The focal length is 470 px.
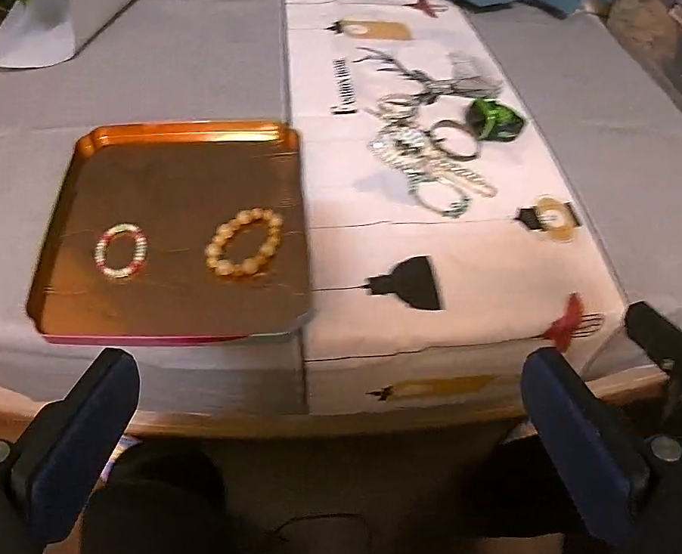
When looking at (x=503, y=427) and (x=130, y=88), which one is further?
(x=503, y=427)

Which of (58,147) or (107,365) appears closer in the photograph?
(107,365)

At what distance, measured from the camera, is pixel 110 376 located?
98mm

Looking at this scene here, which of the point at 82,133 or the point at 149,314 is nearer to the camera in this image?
the point at 149,314

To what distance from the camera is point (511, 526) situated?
640mm

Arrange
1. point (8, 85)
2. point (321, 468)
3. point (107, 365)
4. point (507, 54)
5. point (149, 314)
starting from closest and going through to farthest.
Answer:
point (107, 365)
point (149, 314)
point (8, 85)
point (507, 54)
point (321, 468)

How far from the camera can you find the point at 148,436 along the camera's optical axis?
2.415ft

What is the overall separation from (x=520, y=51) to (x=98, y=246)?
676mm

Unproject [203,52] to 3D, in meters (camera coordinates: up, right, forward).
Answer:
(0.310, -0.193, 0.576)

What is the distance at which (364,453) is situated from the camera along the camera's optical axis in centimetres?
82.7

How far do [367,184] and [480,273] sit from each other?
146mm

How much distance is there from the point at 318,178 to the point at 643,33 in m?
0.732

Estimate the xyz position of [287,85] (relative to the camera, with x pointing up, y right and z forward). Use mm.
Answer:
(238, -67, 545)

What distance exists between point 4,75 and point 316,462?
0.846 m

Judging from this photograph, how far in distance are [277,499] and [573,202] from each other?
67.5 centimetres

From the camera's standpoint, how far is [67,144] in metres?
0.462

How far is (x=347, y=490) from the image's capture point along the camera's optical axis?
78.8 centimetres

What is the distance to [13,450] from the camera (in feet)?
0.230

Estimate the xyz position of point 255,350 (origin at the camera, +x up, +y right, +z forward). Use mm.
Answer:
(-60, -68, 369)

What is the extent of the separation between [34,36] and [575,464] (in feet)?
2.693

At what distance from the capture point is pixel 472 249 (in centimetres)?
43.1

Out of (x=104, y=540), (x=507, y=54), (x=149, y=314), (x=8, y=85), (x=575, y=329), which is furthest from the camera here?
(x=507, y=54)

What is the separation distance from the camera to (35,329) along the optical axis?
33.0cm
